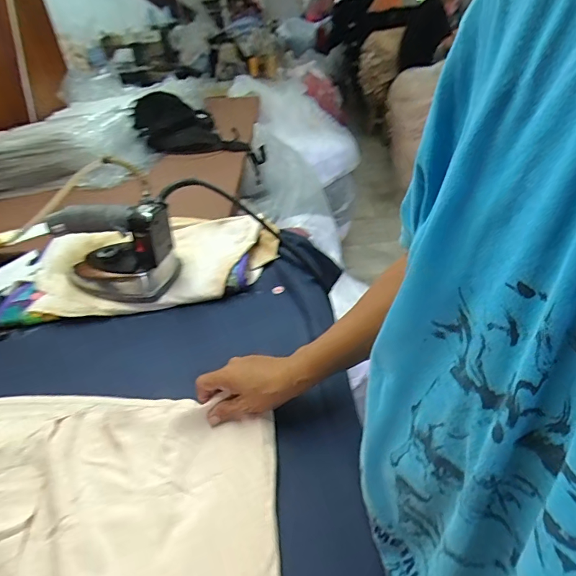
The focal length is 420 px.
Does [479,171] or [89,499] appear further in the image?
[89,499]

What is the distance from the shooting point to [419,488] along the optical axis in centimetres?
23.6

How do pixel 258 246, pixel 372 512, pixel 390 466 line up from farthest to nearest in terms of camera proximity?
pixel 258 246 > pixel 372 512 > pixel 390 466

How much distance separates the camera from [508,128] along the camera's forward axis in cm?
17.3

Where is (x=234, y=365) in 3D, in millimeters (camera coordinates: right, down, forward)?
(-60, 86, 471)

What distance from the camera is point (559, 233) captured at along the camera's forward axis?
0.156 metres

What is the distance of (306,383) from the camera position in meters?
0.446

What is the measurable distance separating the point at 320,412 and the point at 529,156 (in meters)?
0.373

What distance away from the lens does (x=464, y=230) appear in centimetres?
19.3

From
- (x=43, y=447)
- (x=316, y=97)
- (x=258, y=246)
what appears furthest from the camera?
(x=316, y=97)

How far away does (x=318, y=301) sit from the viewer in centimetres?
68.3

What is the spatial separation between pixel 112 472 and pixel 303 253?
0.437 metres

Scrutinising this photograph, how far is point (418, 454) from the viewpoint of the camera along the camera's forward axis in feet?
0.757

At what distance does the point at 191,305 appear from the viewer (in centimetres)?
66.1

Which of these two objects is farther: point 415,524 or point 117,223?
point 117,223

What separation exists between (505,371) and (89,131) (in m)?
1.099

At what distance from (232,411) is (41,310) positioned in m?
0.389

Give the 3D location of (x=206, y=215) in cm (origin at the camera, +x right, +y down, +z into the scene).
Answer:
(-17.2, -15.3, 88.6)

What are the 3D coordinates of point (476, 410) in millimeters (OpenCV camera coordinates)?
(86, 56, 193)

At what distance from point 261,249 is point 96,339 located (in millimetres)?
295

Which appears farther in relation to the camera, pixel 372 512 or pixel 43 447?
pixel 43 447

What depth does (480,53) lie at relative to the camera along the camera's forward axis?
19.3 cm

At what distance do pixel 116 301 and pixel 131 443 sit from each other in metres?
0.258
